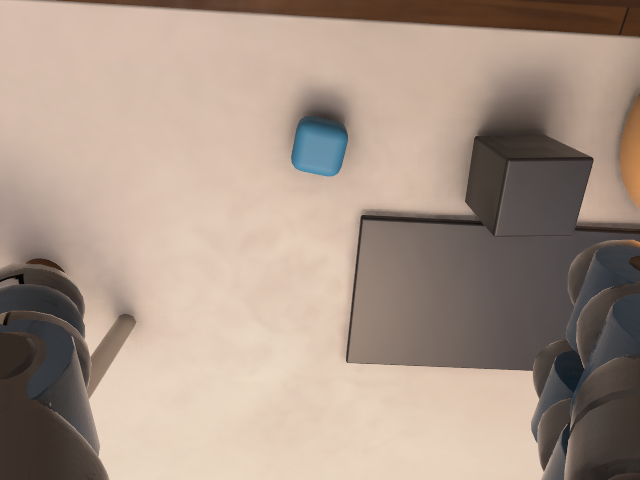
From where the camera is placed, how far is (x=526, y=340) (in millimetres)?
366

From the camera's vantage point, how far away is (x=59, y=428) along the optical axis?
2.50 inches

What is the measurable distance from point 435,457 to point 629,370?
44.1 cm

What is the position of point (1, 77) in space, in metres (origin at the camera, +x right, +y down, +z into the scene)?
(-0.208, -0.106, 0.281)

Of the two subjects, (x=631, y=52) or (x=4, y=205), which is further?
(x=4, y=205)

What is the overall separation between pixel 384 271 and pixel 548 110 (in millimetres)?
160

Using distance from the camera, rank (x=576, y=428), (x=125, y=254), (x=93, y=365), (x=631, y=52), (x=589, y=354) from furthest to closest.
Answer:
(x=125, y=254) → (x=93, y=365) → (x=631, y=52) → (x=589, y=354) → (x=576, y=428)

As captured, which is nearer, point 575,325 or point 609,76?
point 575,325

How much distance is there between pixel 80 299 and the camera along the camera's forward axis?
107 millimetres

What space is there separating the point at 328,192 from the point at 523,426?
1.025 feet

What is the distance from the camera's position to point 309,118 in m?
0.275

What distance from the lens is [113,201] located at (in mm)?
319

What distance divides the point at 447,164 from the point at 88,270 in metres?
0.291

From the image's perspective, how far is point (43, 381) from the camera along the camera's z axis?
6.8 cm

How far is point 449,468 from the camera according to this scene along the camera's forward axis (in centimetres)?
45.1

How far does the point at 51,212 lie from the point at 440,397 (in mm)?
369

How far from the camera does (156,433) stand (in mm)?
428

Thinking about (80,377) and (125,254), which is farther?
(125,254)

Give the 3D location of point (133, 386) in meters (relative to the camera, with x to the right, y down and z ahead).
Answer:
(-0.174, 0.137, 0.400)

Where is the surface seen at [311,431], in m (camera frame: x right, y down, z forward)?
(-0.008, 0.191, 0.427)

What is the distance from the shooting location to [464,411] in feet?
1.360

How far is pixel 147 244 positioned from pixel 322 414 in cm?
23.0

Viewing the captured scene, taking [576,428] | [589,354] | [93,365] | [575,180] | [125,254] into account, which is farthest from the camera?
[125,254]
